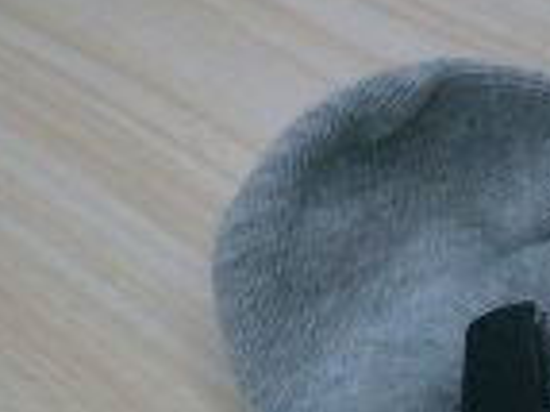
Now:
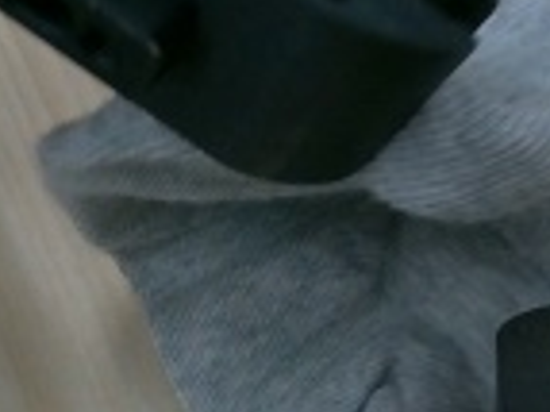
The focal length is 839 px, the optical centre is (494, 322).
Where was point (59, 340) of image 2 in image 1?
out of view
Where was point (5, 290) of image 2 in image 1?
out of view
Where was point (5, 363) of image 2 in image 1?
out of view
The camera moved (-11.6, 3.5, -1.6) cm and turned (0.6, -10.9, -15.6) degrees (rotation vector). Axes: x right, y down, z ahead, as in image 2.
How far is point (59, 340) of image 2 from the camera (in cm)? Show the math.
In image 1: out of view, so can't triangulate
Depth by eye ≈ 13.7 cm
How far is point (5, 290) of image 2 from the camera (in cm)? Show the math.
In image 1: out of view, so can't triangulate
Depth by eye ≈ 14.3 cm
